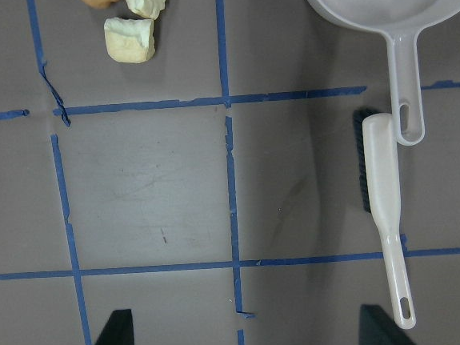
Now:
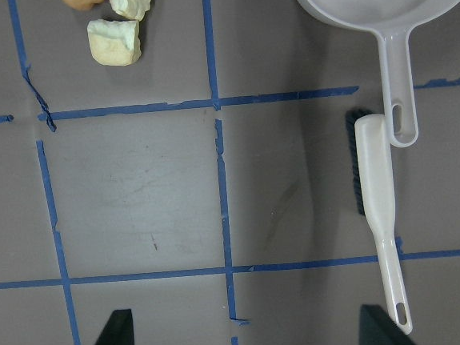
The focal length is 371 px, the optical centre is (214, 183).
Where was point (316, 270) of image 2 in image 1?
[321, 265]
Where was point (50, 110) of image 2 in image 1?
[64, 105]
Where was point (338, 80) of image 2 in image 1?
[347, 80]
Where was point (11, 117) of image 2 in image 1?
[27, 111]
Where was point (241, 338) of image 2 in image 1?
[247, 331]
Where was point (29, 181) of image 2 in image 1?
[43, 174]
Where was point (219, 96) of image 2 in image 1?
[230, 94]
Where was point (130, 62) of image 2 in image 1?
[144, 59]
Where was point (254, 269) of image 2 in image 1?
[261, 263]
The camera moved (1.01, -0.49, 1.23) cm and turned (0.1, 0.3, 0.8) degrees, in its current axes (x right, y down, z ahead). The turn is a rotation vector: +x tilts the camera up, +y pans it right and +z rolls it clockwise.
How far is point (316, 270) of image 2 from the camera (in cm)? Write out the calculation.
Match in image 1: (321, 265)
Lens distortion: small
With the camera's turn undone = (321, 265) rotated by (-0.1, -0.3, -0.8) degrees = (320, 264)
Disparity in y = 264 - 270 = -6 px, too small to triangulate
Depth by eye: about 54.0 cm
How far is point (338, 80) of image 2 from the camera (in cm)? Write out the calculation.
Match in image 1: (347, 80)
Lens distortion: small
With the camera's turn undone = (347, 80) rotated by (-0.1, -0.3, -0.8) degrees = (343, 79)
Disparity in x = 343 - 338 = 5 px, too small to triangulate
Depth by eye: about 47.4 cm
